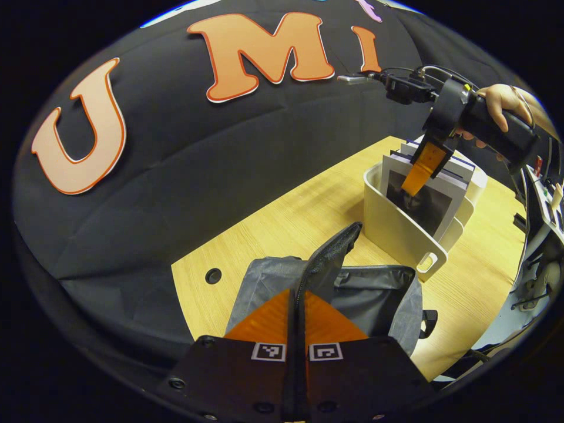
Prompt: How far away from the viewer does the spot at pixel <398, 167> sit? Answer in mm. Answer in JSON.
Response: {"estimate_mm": 277}

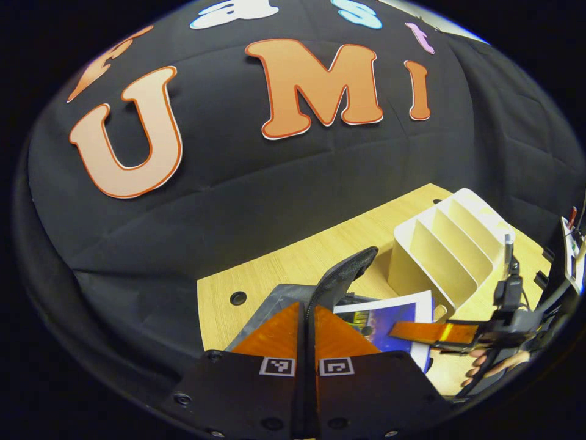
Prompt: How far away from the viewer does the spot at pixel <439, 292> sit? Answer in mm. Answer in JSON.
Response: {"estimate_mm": 262}

